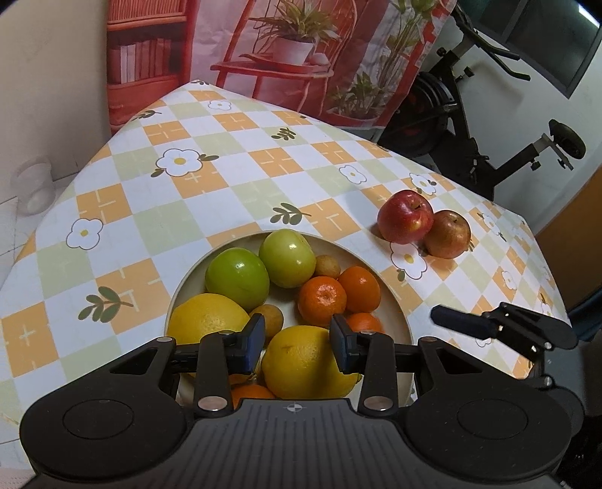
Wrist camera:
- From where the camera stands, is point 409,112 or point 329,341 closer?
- point 329,341
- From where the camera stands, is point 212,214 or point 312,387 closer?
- point 312,387
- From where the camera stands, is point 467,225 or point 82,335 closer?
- point 82,335
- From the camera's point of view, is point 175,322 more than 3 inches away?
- yes
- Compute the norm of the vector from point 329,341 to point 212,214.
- 7.1 inches
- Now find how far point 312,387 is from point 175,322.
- 3.4 inches
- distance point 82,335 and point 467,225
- 16.5 inches
